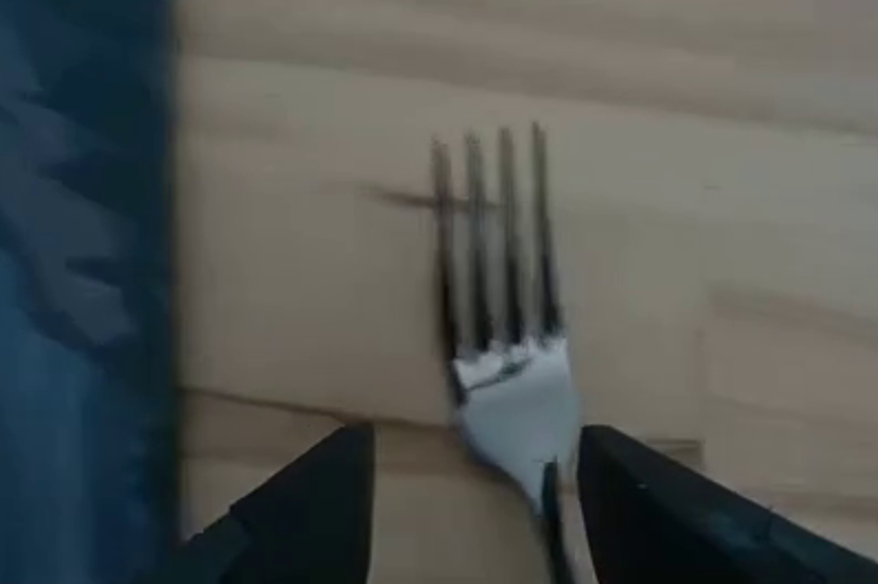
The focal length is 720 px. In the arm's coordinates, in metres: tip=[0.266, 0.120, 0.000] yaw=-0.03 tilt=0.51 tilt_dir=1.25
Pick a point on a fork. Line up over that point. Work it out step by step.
Fork: pixel (509, 352)
Spot straight below the gripper: (478, 460)
Gap right in the picture ≈ 0.005 m
Gap up in the picture ≈ 0.017 m
Picture right, in the arm's axes = (cos(yaw), sin(yaw)) = (cos(-0.03), sin(-0.03)) = (1.000, -0.030)
Picture up, in the arm's axes = (-sin(yaw), cos(yaw)) = (0.030, 1.000)
Move = gap right · picture right + gap up · picture up = 0.005 · (1.000, -0.030) + 0.017 · (0.030, 1.000) = (0.006, 0.017) m
Target = tip + move = (0.266, 0.120) + (0.006, 0.017) = (0.272, 0.137) m
Length of the move = √(0.006² + 0.017²) = 0.018 m
Lined up before the move (within 0.02 m)? 0.018 < 0.02, so yes
